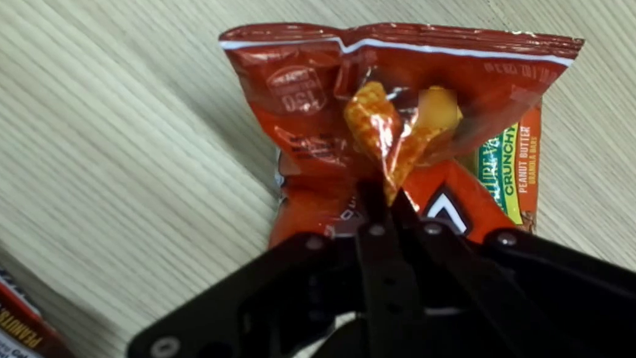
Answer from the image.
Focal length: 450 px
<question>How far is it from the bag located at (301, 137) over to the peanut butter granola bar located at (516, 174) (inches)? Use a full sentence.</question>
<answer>The estimated distance from the peanut butter granola bar located at (516, 174) to the bag located at (301, 137) is 5.4 inches.</answer>
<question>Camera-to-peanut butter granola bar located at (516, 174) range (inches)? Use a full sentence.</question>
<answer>From the viewpoint of this photo, the peanut butter granola bar located at (516, 174) is 9.3 inches away.</answer>
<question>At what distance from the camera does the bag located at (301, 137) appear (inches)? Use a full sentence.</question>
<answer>The bag located at (301, 137) sits 6.1 inches from the camera.</answer>
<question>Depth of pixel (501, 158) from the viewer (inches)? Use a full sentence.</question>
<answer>The distance from the camera to pixel (501, 158) comes out to 9.2 inches.</answer>
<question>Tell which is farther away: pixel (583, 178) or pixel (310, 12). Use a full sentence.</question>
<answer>Of the two, pixel (583, 178) and pixel (310, 12), the farther is pixel (583, 178).</answer>
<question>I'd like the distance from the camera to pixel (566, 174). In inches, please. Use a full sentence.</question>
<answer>Pixel (566, 174) appears at a camera distance of 10.9 inches.</answer>
